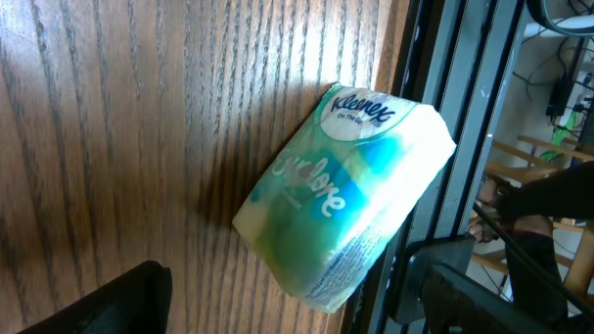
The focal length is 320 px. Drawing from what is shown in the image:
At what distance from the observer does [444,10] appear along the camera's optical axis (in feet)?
0.434

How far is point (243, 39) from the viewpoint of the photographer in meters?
0.115

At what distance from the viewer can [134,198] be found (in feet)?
0.372

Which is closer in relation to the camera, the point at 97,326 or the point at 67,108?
the point at 97,326

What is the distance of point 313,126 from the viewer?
0.126 meters

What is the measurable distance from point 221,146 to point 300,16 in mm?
59

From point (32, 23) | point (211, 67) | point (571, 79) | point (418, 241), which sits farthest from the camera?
point (571, 79)

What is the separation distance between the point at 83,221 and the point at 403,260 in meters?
0.143

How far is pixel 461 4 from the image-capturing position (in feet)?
0.447

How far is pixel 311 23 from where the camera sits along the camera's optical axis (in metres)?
0.125

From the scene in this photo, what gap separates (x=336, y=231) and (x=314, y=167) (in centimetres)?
2.5

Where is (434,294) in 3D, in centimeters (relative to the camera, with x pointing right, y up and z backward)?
(3.9, -3.6, -8.9)

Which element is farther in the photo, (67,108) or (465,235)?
(465,235)

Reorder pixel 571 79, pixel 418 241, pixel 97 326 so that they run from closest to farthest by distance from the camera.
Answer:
pixel 97 326 < pixel 418 241 < pixel 571 79

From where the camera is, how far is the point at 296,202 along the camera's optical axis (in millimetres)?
110

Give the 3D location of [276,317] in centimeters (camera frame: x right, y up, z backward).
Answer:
(-1.1, -7.7, -16.1)

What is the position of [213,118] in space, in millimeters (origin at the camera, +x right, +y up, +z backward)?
(-31, 18, -118)

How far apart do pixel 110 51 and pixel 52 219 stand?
0.192 ft

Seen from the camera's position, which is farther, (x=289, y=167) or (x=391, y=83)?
(x=391, y=83)

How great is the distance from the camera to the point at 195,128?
116 millimetres

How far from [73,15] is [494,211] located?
4.862 ft

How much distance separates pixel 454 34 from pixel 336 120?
2.83 inches

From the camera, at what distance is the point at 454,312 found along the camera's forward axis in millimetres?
78
